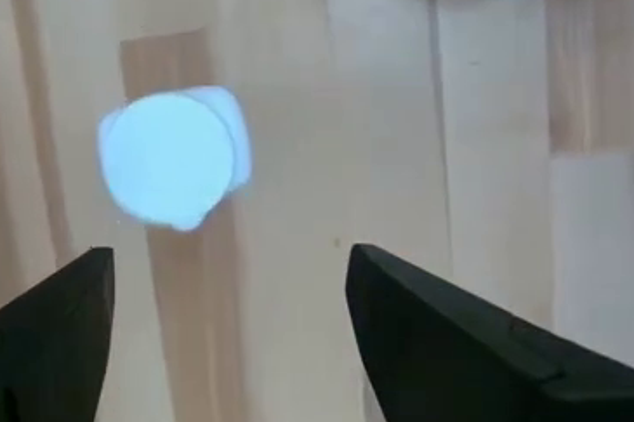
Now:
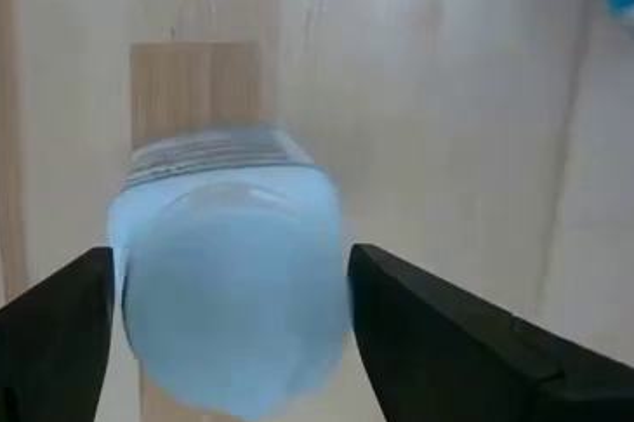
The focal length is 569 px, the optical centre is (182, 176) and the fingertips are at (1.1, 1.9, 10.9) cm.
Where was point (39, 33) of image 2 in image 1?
[57, 42]
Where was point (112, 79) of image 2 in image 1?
[109, 68]
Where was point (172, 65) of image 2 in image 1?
[149, 53]
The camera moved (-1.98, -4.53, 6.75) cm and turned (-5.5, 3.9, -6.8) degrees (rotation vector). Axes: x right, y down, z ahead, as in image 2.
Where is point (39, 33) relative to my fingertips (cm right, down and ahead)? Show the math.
In image 1: (57, 42)
Lens distortion: small
Corrected for the turn = (57, 42) rotated by (5.5, -3.9, 6.8) degrees = (32, -37)
Disparity in y = -37 - 33 = -70 px
Pixels from centre = -37 - 176 = -213 px
Depth = (focal length * move down - pixels from centre * move ahead) / disparity = (569 * (-4.53) - (-213) * 6.75) / (-70) = (-2577.57 - (-1437.75)) / (-70) = -1139.82 / (-70) = 16.3 cm
Right of the camera = (x - centre x) * depth / focal length = (39 - 182) * 16.3 / 569 = -4.1 cm
Down from the camera = (y - centre y) * depth / focal length = (33 - 176) * 16.3 / 569 = -4.1 cm
Offset = (right, down, depth) - fingertips = (-4.1, -4.1, 16.3) - (1.1, 1.9, 10.9) = (-5.2, -6.0, 5.4) cm
Between the fingers? no
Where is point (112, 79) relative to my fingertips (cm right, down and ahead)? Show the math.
In image 1: (109, 68)
Lens distortion: small
Corrected for the turn = (109, 68) rotated by (5.5, -3.9, 6.8) degrees = (84, -2)
Disparity in y = -2 - 79 = -81 px
Pixels from centre = -2 - 176 = -178 px
Depth = (focal length * move down - pixels from centre * move ahead) / disparity = (569 * (-4.53) - (-178) * 6.75) / (-81) = (-2577.57 - (-1201.5)) / (-81) = -1376.07 / (-81) = 17.0 cm
Right of the camera = (x - centre x) * depth / focal length = (112 - 182) * 17.0 / 569 = -2.1 cm
Down from the camera = (y - centre y) * depth / focal length = (79 - 176) * 17.0 / 569 = -2.9 cm
Offset = (right, down, depth) - fingertips = (-2.1, -2.9, 17.0) - (1.1, 1.9, 10.9) = (-3.2, -4.8, 6.1) cm
Between the fingers? no
